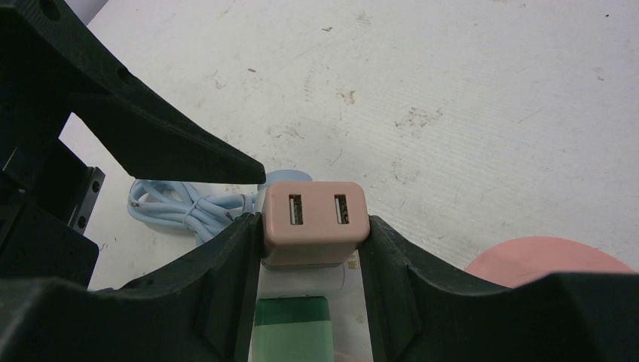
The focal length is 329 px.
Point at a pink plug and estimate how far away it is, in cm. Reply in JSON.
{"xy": [315, 223], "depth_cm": 12.2}
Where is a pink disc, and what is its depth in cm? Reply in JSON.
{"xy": [542, 260], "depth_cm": 17.3}
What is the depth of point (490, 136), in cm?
24.0
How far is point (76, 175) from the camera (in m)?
0.16
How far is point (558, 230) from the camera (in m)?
0.20
